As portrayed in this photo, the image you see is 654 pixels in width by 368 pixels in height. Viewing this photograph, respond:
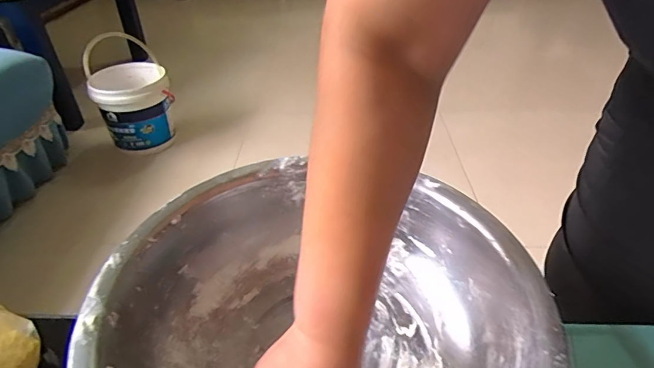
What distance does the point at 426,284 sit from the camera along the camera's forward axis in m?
0.435

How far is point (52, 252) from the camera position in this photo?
1252 millimetres

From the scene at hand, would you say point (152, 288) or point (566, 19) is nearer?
point (152, 288)

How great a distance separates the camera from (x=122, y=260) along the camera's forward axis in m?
0.346

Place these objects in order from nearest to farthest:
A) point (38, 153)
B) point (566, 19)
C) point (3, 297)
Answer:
point (566, 19), point (3, 297), point (38, 153)

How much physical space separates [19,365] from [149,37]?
2.519m

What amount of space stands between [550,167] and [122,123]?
54.89 inches

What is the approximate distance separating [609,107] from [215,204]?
413mm

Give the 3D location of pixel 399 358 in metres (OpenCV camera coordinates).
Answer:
(0.066, 0.161, 0.384)

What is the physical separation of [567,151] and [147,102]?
1341mm

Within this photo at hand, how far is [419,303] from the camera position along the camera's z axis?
426 millimetres

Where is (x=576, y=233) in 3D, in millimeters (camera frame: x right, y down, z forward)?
(274, 55, 459)

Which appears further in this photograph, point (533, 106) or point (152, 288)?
point (533, 106)

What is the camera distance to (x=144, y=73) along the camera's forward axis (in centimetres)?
159.8

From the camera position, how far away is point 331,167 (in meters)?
0.275

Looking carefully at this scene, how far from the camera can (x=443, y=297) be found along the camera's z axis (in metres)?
0.415

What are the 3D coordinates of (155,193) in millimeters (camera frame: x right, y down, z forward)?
(-634, 36, 1545)

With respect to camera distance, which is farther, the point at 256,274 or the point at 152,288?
the point at 256,274

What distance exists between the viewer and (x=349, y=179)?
0.269m

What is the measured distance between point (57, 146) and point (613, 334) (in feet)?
5.388

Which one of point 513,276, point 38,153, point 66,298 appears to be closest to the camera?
point 513,276

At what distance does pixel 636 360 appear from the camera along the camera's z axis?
0.394 metres

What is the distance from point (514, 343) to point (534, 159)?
305mm
